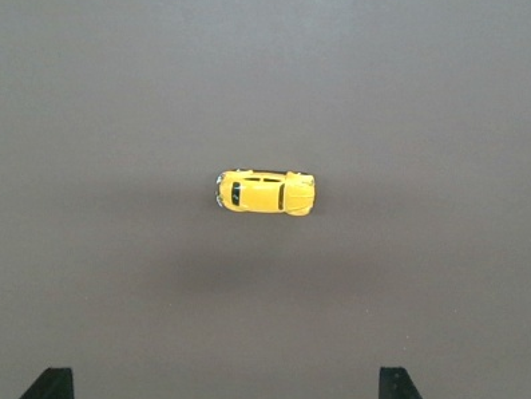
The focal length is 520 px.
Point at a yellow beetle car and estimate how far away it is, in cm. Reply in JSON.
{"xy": [244, 189], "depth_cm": 55.8}
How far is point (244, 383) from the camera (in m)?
0.641
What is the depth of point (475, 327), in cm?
62.1
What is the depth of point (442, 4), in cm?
54.9
